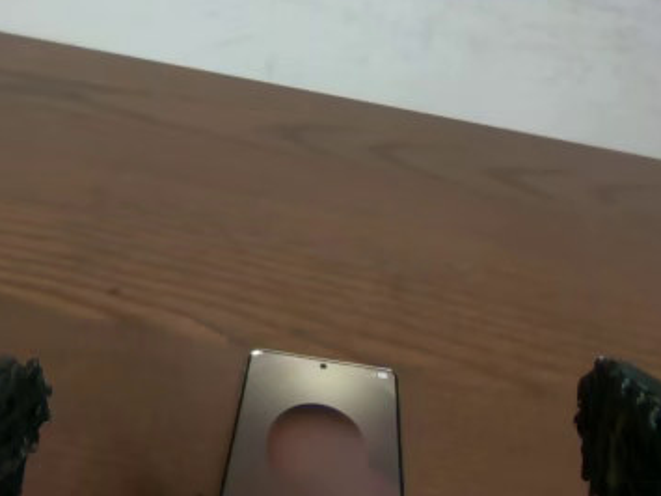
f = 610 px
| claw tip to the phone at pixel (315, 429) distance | 7.9 inches |
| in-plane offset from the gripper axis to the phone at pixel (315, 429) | right: 0.1 inches, then down: 6.1 inches |
